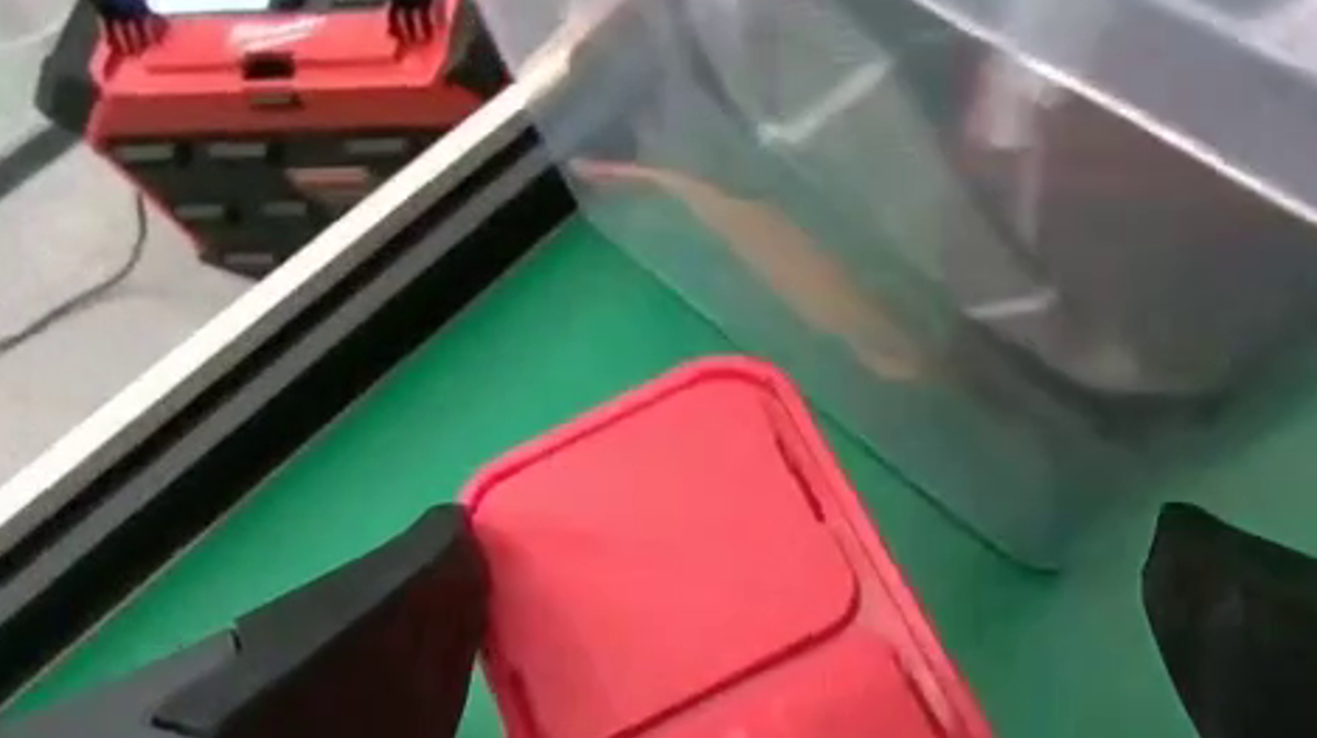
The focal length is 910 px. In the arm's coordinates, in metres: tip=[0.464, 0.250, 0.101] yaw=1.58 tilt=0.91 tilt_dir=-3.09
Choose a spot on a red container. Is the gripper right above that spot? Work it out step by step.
Red container: at (737, 629)
Spot straight below the gripper: (814, 557)
Error right in the picture ≈ -0.009 m
Error up in the picture ≈ -0.009 m
Picture right, in the arm's axes = (cos(yaw), sin(yaw)) = (cos(1.58), sin(1.58)) = (-0.009, 1.000)
Picture up, in the arm's axes = (-sin(yaw), cos(yaw)) = (-1.000, -0.009)
Move = error right × picture right + error up × picture up = -0.009 × (-0.009, 1.000) + (-0.009) × (-1.000, -0.009) = (0.009, -0.009) m
Target = tip + move = (0.464, 0.250) + (0.009, -0.009) = (0.473, 0.241) m
Length of the move = √(0.009² + (-0.009)²) = 0.013 m
Lined up (within 0.02 m)? 0.013 < 0.02, so yes
